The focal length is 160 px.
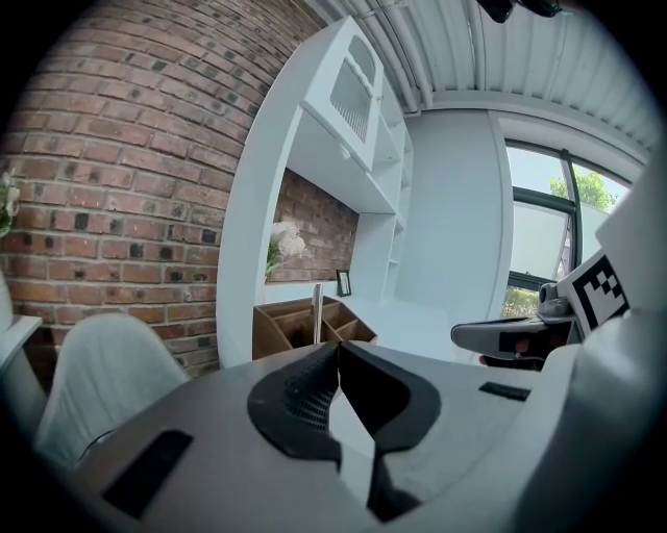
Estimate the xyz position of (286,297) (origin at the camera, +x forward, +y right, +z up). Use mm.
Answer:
(599, -192, -124)

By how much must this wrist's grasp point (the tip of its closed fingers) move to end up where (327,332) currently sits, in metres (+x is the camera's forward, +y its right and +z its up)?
(0.161, -0.021, -0.067)

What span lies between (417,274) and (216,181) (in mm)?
1199

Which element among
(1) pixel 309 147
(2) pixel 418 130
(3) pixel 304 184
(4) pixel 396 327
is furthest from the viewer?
(2) pixel 418 130

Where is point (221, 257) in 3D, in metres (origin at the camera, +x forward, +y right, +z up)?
(0.367, -0.302, 0.022)

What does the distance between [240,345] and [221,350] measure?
186 mm

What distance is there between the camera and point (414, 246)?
1061 millimetres

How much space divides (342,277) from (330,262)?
112 mm

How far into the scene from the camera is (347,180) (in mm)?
546

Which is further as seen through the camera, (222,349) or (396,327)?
(396,327)

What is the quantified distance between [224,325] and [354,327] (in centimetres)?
33.0

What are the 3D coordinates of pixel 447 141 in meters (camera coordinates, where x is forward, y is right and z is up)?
(1.024, 1.029, 1.143)

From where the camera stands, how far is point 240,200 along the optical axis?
0.315 metres

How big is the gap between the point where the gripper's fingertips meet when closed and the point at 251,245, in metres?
0.237

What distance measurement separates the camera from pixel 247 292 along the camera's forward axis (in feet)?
0.867

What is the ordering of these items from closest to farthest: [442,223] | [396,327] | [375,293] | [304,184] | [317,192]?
[396,327]
[304,184]
[317,192]
[375,293]
[442,223]

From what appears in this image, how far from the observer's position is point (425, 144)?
1.107 m

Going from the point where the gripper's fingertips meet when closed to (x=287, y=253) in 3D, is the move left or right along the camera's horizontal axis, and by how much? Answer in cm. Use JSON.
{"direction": "left", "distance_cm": 12.0}

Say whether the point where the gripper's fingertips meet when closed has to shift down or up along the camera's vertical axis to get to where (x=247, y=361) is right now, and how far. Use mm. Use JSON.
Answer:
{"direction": "down", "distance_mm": 144}

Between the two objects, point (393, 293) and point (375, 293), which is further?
point (393, 293)

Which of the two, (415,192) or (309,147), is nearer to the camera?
(309,147)

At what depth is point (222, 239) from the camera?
370mm

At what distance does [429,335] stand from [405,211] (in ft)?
2.727

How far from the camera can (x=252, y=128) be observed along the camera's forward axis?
0.343m

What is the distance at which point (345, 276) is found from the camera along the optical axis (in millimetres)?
925

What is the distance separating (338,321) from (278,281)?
38.1 centimetres

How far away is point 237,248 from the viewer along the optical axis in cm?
30.1
